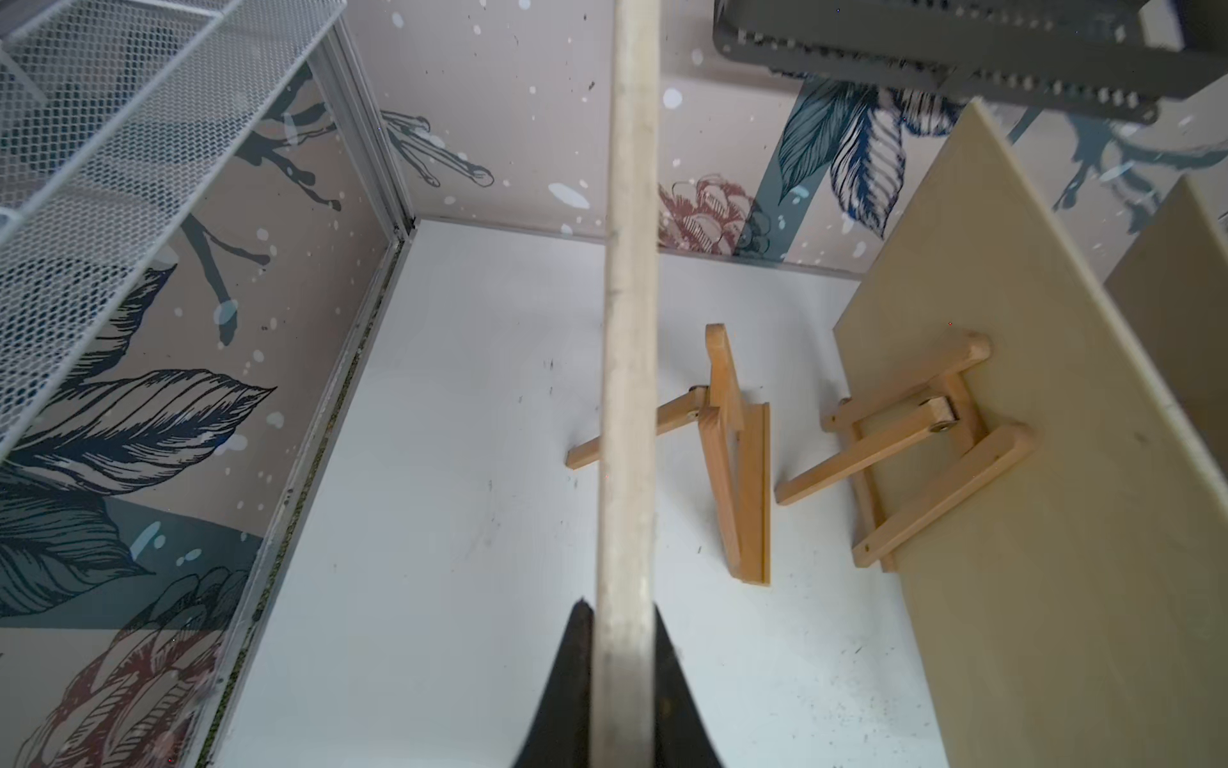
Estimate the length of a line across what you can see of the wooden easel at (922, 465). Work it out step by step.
Physical size ≈ 14.4 cm
Opposite edges: (861, 395), (956, 504)
Size in pixels = √((956 - 861)² + (504 - 395)²) = 145 px
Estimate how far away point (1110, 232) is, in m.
0.646
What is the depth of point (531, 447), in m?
0.521
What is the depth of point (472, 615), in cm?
43.5
